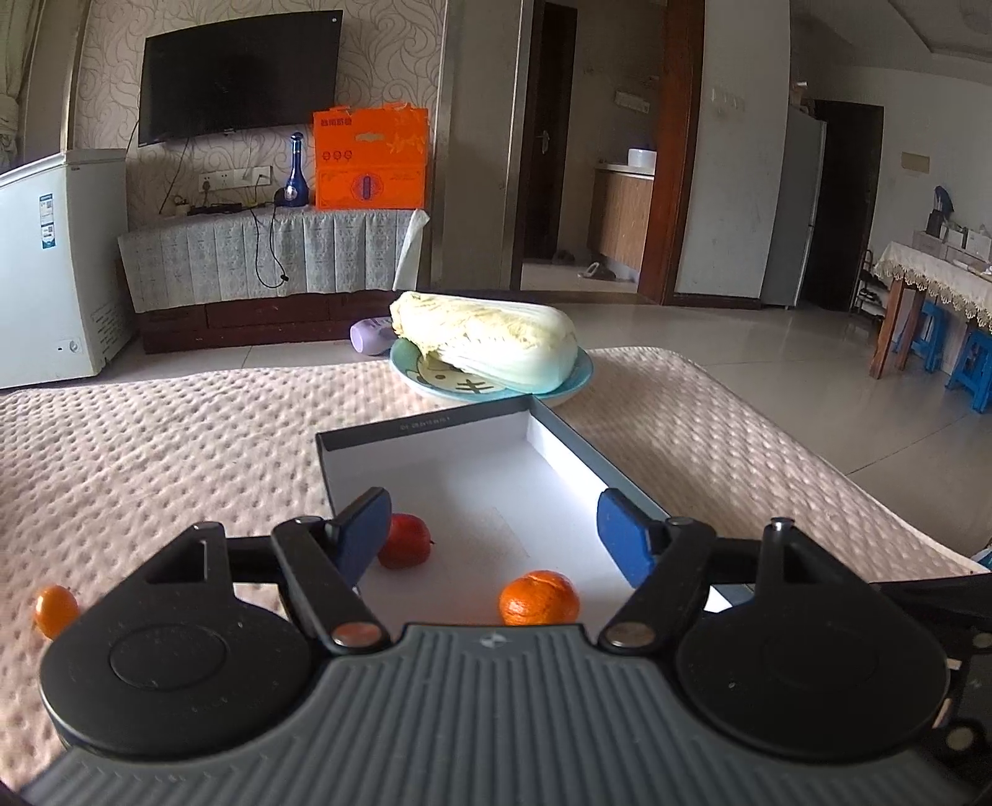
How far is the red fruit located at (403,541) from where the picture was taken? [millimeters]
Approx. 245 millimeters.
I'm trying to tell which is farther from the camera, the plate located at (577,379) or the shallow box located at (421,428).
The plate.
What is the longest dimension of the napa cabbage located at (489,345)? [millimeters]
Approx. 192 millimeters.
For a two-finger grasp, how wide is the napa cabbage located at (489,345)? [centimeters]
Approx. 7.6 centimeters.
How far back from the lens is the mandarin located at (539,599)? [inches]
Approx. 8.1 inches.
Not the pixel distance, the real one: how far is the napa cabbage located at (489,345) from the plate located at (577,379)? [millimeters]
Approx. 93 millimeters.
